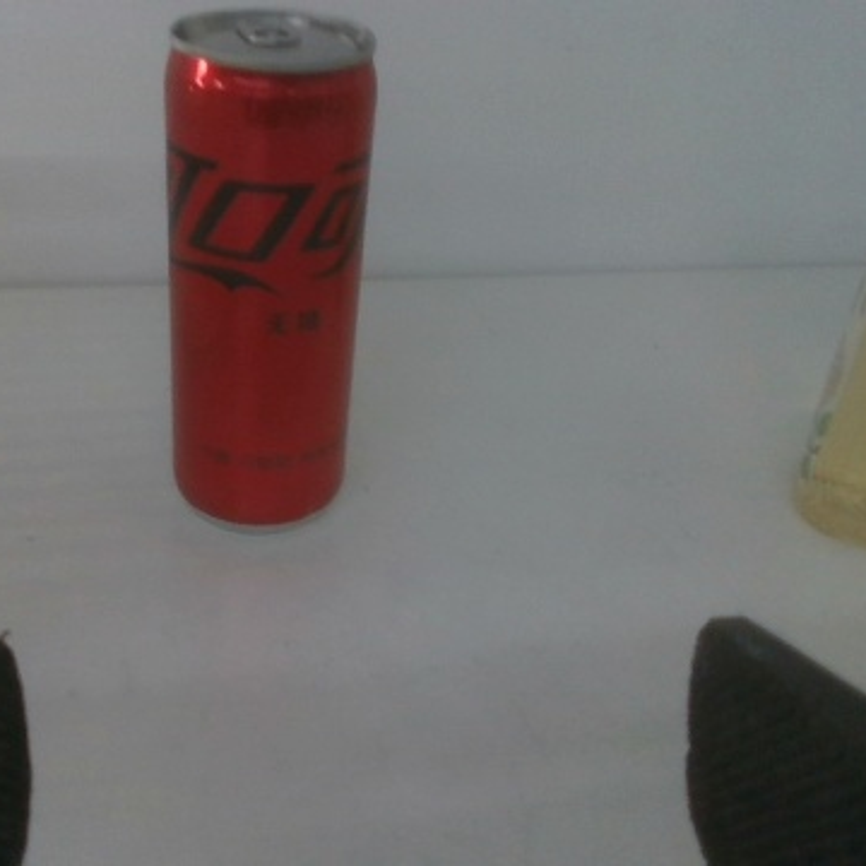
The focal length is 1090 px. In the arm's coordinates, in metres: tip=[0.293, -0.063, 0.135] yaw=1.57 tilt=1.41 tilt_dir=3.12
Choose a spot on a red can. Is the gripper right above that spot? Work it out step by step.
Red can: pixel (270, 268)
Where the gripper would land: below the picture
Offset right in the picture ≈ -0.011 m
Offset up in the picture ≈ 0.182 m
Picture right, in the arm's axes = (cos(yaw), sin(yaw)) = (cos(1.57), sin(1.57)) = (0.001, 1.000)
Picture up, in the arm's axes = (-sin(yaw), cos(yaw)) = (-1.000, 0.001)
Move = offset right · picture right + offset up · picture up = -0.011 · (0.001, 1.000) + 0.182 · (-1.000, 0.001) = (-0.182, -0.011) m
New position = tip + move = (0.293, -0.063) + (-0.182, -0.011) = (0.111, -0.074) m
Distance to move = √((-0.182)² + (-0.011)²) = 0.182 m
Lined up (within 0.02 m)? 0.182 ≥ 0.02, so no
